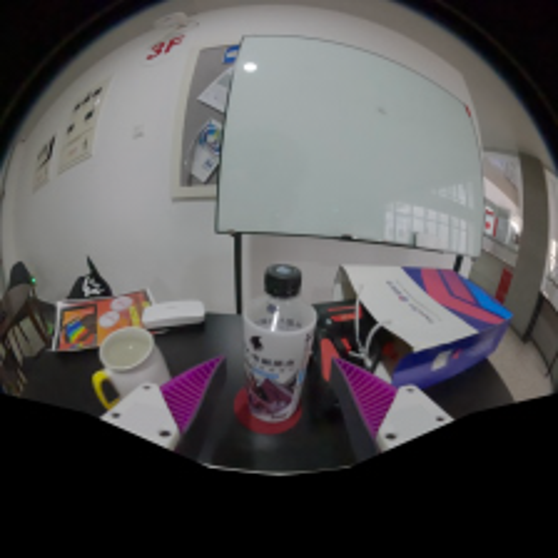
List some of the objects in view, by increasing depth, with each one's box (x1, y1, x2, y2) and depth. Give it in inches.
- plastic bottle: [244, 264, 316, 421], 6.5 in
- white mug: [244, 304, 316, 423], 6.9 in
- white mug: [92, 326, 169, 409], 8.2 in
- red round coaster: [234, 389, 301, 433], 9.3 in
- blue and white box: [334, 267, 513, 389], 11.0 in
- red and black tool: [314, 301, 379, 381], 13.3 in
- white case: [142, 301, 204, 329], 14.7 in
- glass whiteboard: [217, 37, 483, 257], 22.7 in

